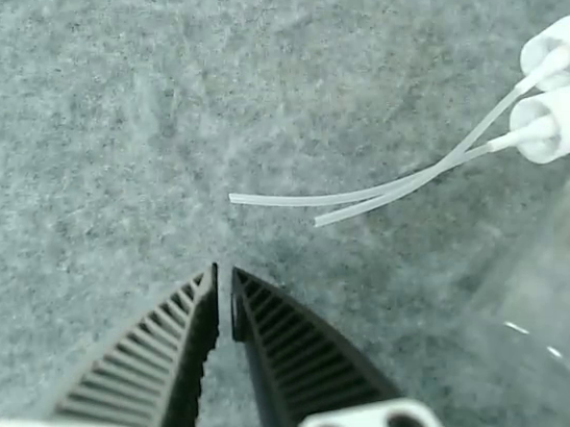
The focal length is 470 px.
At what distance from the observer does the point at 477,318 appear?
0.169 metres

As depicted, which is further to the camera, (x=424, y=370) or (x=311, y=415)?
(x=424, y=370)

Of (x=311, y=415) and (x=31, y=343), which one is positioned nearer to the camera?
(x=311, y=415)

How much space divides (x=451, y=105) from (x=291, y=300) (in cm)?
11.1

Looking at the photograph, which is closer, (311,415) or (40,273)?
(311,415)

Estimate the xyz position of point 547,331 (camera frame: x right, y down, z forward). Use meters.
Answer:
(0.091, 0.041, 0.166)

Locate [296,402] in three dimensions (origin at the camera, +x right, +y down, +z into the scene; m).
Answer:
(0.002, 0.034, 0.085)

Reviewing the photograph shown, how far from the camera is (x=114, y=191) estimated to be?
7.01 inches

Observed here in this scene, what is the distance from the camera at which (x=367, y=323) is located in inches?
6.64

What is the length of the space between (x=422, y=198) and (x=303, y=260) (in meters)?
0.050

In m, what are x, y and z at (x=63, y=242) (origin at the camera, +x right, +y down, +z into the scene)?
(-0.083, 0.011, 0.174)

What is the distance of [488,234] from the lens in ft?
0.574

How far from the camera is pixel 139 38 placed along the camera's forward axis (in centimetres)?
19.2

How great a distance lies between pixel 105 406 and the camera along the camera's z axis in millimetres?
83

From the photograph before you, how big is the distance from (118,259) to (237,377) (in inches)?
2.39

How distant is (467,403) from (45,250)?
0.524 ft

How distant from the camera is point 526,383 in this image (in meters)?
0.163

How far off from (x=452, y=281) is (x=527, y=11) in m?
0.114

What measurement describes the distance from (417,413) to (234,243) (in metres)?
0.107

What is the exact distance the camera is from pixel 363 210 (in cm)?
17.6

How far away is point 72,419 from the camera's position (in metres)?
0.079
